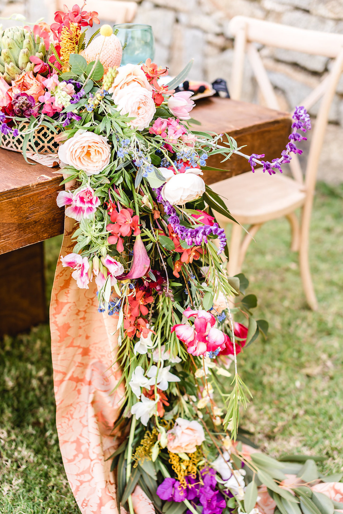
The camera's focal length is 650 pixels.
**Question:** In this image, is the chair leg @ x=306, y=259 narrower than 0.02 meters?
1) No
2) Yes
**Answer:** 1

**Question:** The chair leg @ x=306, y=259, length end to end?
1) 0.71 meters
2) 0.40 meters
**Answer:** 2

**Question:** What's the straight distance from the chair seat @ x=258, y=197 over to the chair leg @ x=306, y=259?
1) 0.08 meters
2) 0.17 meters
3) 0.36 meters
4) 0.78 meters
**Answer:** 3

